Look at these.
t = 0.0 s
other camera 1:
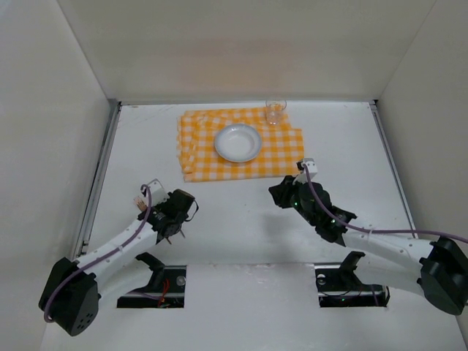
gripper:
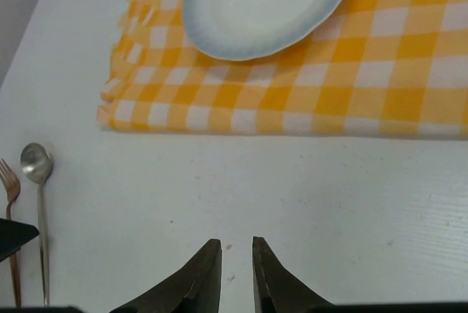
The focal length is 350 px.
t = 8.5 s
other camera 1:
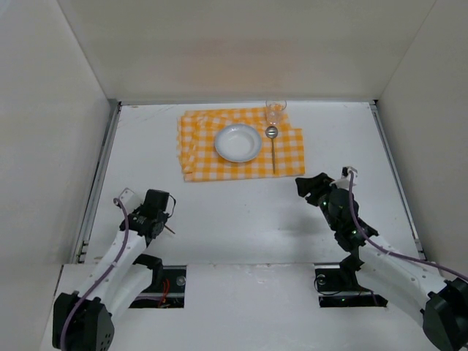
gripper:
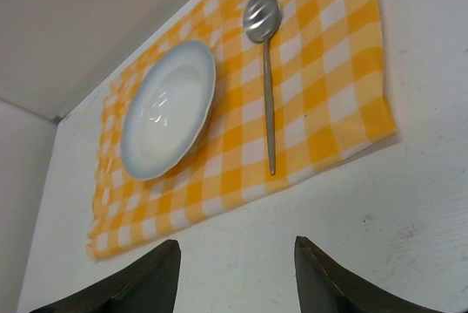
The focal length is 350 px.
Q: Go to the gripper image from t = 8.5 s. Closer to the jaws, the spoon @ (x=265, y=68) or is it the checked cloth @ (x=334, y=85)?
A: My pick is the checked cloth.
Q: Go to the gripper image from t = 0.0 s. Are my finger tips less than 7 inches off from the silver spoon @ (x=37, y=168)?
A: No
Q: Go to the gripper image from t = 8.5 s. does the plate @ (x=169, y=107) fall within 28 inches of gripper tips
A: Yes
